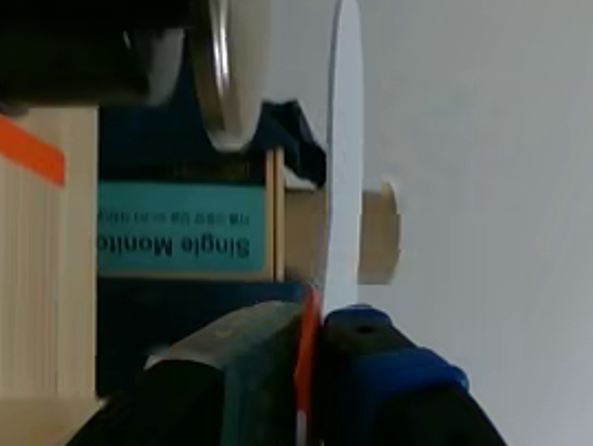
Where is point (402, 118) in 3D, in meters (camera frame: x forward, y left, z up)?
(1.091, -0.134, 0.130)

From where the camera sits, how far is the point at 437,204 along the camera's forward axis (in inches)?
45.72

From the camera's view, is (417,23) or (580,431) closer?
(417,23)

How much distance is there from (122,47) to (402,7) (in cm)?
92.0

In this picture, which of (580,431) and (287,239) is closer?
(287,239)

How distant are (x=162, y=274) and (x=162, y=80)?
0.51 m

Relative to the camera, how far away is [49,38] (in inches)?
5.14

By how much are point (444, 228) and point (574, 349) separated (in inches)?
12.59

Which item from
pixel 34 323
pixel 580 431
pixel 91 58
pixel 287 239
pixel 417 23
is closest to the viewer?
pixel 91 58

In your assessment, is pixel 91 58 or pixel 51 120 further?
pixel 51 120

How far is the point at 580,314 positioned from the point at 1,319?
1.00 metres

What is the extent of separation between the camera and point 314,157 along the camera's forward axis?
71.8 cm

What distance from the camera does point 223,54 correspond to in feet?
0.41

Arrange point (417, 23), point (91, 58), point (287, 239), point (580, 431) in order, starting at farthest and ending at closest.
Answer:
point (580, 431), point (417, 23), point (287, 239), point (91, 58)

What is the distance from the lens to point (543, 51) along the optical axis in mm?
1022

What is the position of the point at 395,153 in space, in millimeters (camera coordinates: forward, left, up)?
(1122, -129, 88)

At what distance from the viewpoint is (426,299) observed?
49.80 inches

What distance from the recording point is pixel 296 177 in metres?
0.71

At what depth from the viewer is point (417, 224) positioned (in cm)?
118.5

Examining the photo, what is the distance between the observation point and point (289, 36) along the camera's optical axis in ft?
3.43

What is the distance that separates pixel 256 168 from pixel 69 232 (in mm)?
172

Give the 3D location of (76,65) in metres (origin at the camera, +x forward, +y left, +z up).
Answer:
(0.133, 0.032, 0.023)

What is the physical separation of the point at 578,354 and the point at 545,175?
348 mm
